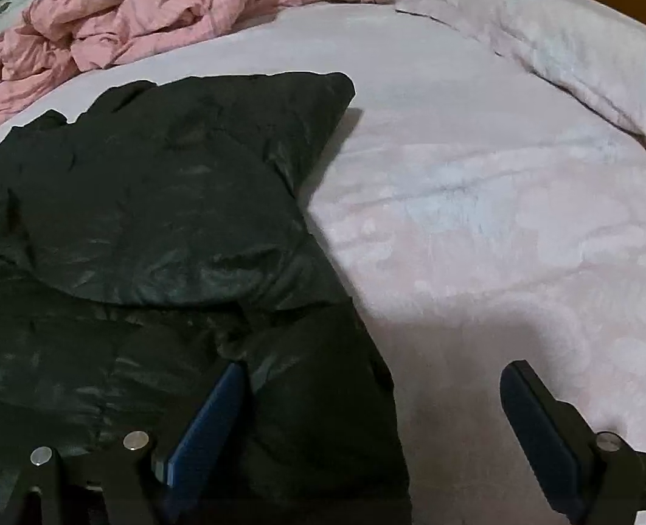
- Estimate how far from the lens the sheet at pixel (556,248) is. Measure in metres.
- 0.176 m from the camera.
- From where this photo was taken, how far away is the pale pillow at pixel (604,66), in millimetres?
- I'd estimate 265 mm.
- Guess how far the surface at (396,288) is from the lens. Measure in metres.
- 0.169 m, roughly.
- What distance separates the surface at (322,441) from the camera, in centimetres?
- Maybe 9.3 cm.
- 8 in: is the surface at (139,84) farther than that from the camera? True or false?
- True
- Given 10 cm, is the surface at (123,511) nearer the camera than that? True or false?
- True
